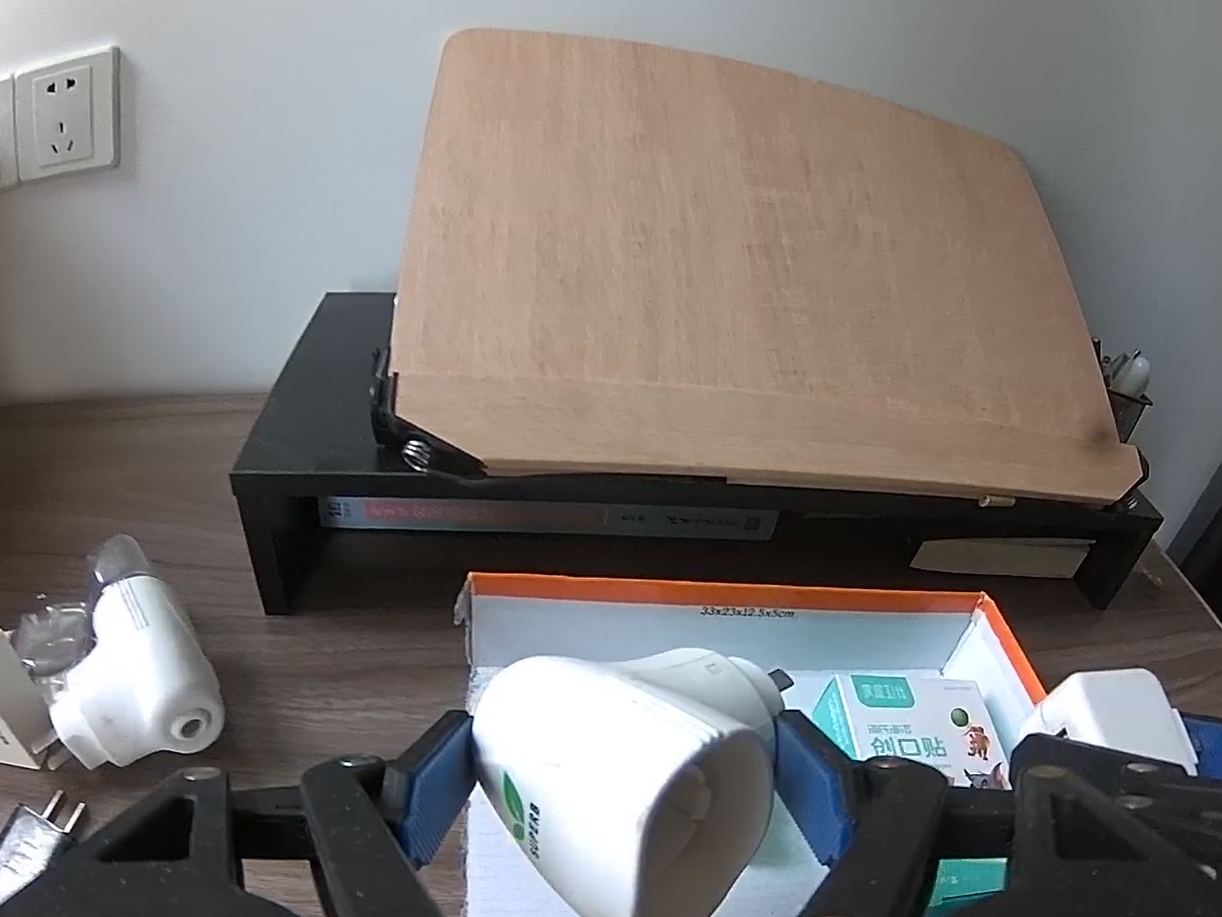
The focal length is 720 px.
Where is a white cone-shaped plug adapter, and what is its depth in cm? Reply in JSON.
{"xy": [629, 782], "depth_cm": 10.5}
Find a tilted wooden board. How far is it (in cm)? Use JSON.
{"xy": [725, 284], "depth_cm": 29.6}
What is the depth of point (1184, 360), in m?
0.529
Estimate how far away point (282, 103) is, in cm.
31.6
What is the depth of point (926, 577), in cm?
37.4
